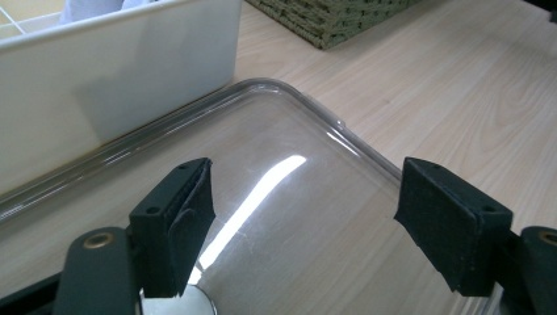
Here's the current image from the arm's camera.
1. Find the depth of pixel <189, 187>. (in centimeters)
8.0 centimeters
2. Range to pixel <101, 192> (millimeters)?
153 millimeters
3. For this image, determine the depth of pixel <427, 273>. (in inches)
6.0 inches
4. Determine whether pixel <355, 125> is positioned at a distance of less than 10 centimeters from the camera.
no
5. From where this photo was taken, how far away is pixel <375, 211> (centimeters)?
17.2 centimeters
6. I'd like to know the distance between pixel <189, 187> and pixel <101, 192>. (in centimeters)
10.2 centimeters
